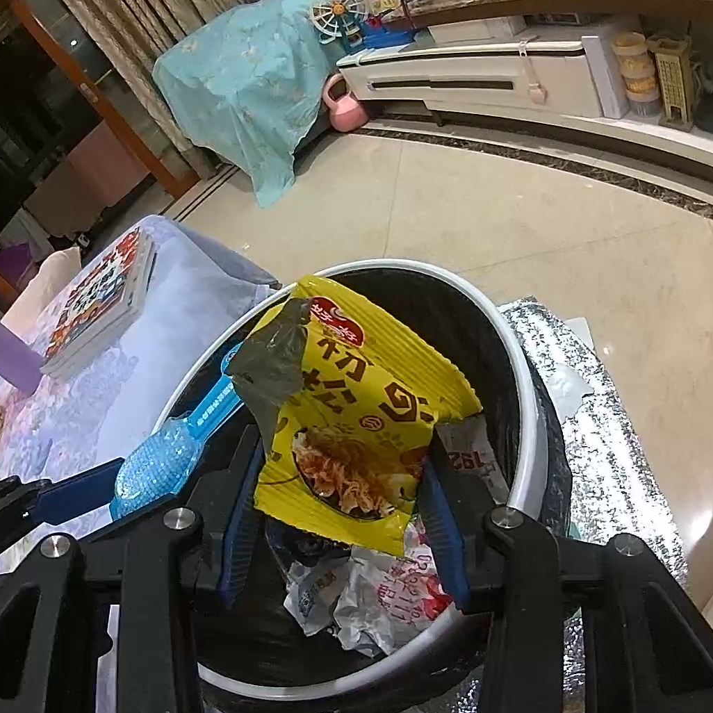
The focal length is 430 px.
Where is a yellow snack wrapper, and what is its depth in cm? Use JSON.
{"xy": [351, 394], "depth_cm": 9.0}
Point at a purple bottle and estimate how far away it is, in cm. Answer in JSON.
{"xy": [19, 365], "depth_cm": 46.3}
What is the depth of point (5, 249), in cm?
272.9
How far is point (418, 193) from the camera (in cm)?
119.1
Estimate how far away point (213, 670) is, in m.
0.109
